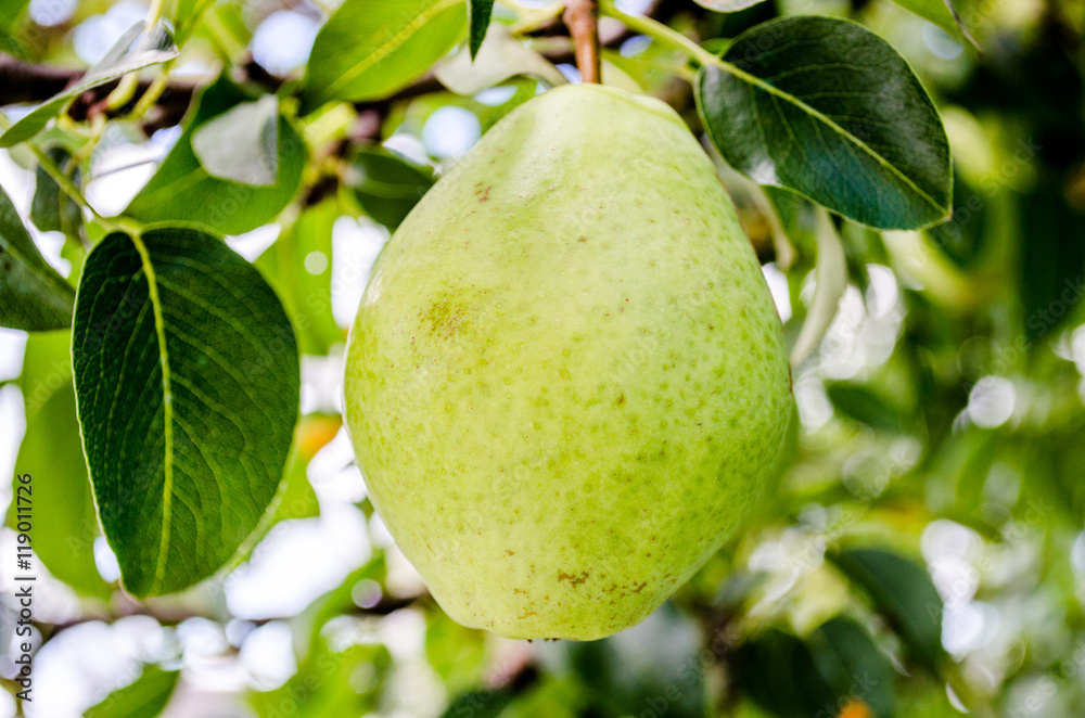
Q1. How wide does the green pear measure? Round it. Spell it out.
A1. seven centimetres

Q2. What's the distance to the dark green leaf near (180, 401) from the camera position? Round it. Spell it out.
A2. twenty centimetres

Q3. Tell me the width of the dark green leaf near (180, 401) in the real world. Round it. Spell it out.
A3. four centimetres

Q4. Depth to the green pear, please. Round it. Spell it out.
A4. seventeen centimetres

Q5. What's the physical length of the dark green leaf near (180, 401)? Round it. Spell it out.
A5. seven centimetres

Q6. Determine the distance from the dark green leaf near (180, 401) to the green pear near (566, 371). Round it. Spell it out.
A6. eight centimetres

